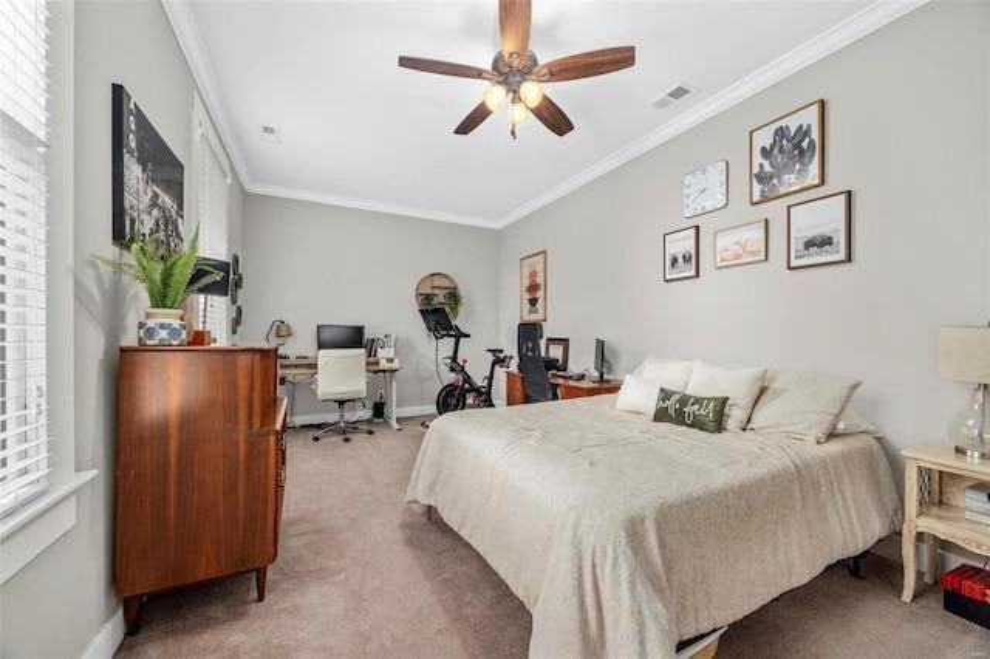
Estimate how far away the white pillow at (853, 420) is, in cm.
212.9
